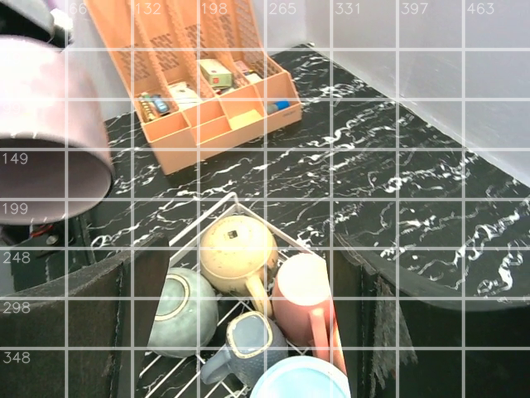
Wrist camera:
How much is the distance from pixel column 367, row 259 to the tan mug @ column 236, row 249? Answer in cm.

27.9 cm

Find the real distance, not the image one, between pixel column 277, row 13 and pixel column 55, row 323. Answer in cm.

99.9 cm

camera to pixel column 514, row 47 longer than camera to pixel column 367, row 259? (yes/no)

yes

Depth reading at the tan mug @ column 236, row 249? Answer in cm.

38.0 cm

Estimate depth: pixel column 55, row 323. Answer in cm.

6.9 cm

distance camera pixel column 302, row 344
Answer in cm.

37.1 cm

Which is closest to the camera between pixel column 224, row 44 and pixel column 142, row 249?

pixel column 142, row 249

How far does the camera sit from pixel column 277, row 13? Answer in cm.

90.0 cm

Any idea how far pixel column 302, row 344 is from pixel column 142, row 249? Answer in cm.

30.3 cm

